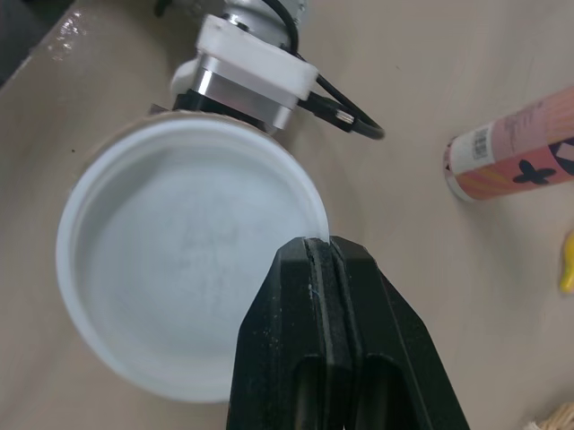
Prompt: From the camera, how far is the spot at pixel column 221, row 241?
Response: about 10.5cm

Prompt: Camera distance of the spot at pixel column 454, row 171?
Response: about 31.4cm

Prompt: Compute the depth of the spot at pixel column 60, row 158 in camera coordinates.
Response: about 20.8cm

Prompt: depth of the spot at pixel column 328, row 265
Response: about 7.6cm

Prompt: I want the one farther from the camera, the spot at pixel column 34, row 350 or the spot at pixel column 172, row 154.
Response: the spot at pixel column 34, row 350

